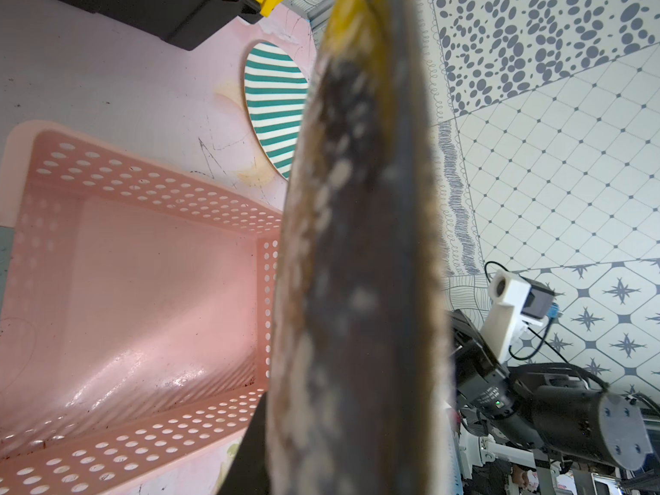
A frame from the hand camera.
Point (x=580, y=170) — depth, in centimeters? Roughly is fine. Somewhere near 61 cm.
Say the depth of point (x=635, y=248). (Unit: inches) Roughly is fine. Maybe 24 in.
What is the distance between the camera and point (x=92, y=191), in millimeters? Around 233 mm.
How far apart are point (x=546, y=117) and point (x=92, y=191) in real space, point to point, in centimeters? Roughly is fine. 76 cm
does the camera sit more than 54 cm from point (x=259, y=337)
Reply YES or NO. NO
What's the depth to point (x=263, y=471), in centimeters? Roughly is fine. That's 6 cm.
